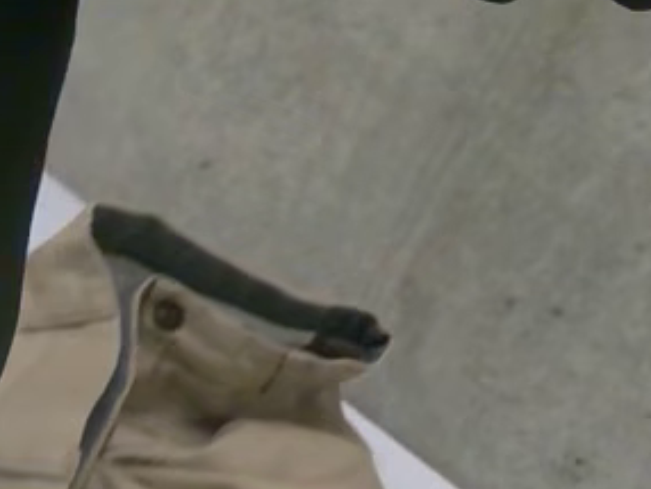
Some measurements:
> Looking at this photo, what's the depth of the point at x=180, y=46?
854 millimeters.
> Looking at this photo, what's the depth of the point at x=267, y=98?
809 millimeters.
> Looking at this photo, what's the depth of the point at x=645, y=83?
645 millimeters.
> Looking at this photo, what's the depth of the point at x=485, y=135?
707 millimeters.
> Looking at this photo, what's the depth of the point at x=547, y=178?
681 millimeters.
> Looking at this photo, what's the depth of the point at x=620, y=376?
650 millimeters.
> does the point at x=472, y=201 sit further than 950 millimeters away from the lens
Reply YES or NO.
NO.
